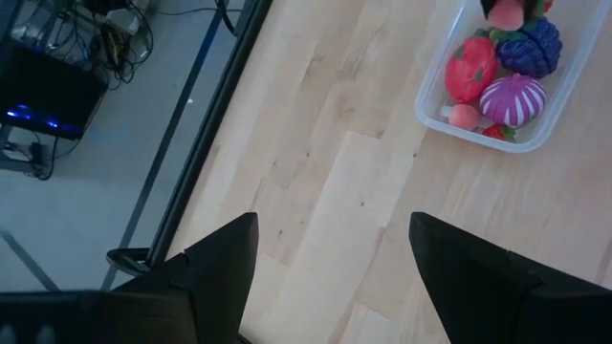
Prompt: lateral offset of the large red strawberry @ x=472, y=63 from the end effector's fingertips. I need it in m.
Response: right 0.154

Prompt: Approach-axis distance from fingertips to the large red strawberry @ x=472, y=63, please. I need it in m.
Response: 0.232

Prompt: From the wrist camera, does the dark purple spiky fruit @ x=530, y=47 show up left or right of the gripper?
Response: right

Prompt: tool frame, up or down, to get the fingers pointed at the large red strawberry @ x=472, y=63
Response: up

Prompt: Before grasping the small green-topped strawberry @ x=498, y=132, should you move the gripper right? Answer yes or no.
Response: yes

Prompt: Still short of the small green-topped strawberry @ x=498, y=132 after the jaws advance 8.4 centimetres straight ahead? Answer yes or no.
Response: yes

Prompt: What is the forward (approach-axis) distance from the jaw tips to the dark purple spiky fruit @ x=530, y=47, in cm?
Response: 21.1

